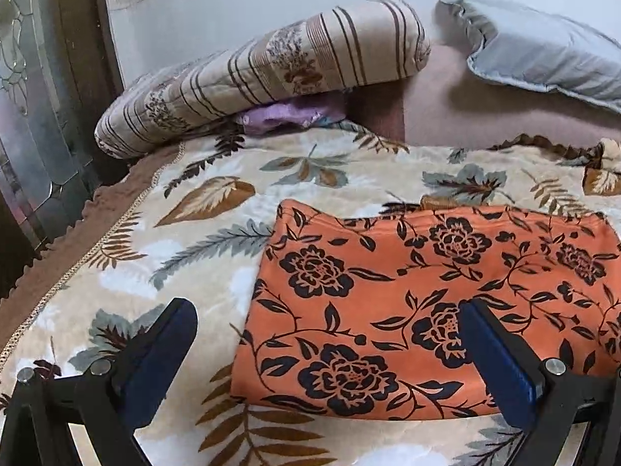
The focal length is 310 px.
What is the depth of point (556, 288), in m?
0.250
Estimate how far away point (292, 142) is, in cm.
58.8
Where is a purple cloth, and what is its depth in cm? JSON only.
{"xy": [305, 112], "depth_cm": 56.9}
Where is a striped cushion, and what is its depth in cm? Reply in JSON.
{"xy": [372, 41], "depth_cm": 42.8}
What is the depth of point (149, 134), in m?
0.579
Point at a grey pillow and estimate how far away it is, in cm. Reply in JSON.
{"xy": [528, 49], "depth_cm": 41.5}
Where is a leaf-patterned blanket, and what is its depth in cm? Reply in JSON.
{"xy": [194, 237], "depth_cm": 41.3}
